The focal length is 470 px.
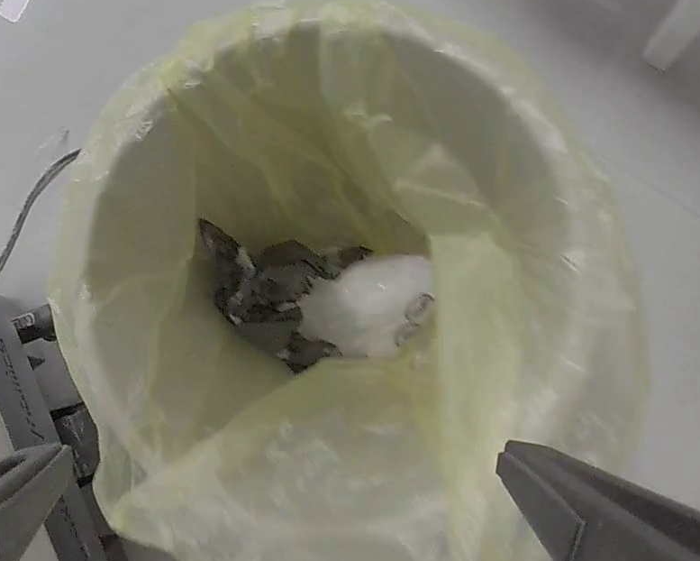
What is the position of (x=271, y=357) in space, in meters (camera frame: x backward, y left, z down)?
(-0.316, 0.053, 0.053)

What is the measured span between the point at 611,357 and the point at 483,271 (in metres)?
0.059

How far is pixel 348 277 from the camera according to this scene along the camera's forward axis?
0.348 m

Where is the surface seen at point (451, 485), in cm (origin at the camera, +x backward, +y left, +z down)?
(-16.9, -3.9, 7.6)

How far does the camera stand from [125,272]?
0.207m

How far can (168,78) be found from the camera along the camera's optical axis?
0.192m

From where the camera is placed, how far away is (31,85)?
50.1cm

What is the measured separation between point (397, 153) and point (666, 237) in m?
0.313

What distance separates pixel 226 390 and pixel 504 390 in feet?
0.479

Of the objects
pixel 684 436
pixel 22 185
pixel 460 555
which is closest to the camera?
pixel 460 555

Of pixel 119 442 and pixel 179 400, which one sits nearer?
pixel 119 442

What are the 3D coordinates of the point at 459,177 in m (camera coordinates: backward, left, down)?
(-0.189, -0.046, -0.041)

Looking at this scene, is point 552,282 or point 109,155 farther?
point 109,155

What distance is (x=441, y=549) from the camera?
164mm

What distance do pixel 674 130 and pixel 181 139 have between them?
0.421 meters

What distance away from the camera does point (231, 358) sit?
26.9 cm

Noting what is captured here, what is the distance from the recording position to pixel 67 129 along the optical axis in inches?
19.08

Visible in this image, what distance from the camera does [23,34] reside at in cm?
51.0

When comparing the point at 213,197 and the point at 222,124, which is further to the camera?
the point at 213,197

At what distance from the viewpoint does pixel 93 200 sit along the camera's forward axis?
0.640 feet

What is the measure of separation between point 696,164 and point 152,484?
18.79 inches

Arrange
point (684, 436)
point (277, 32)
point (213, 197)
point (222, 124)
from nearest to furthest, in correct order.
point (277, 32) → point (222, 124) → point (213, 197) → point (684, 436)

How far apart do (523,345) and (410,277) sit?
0.182 m
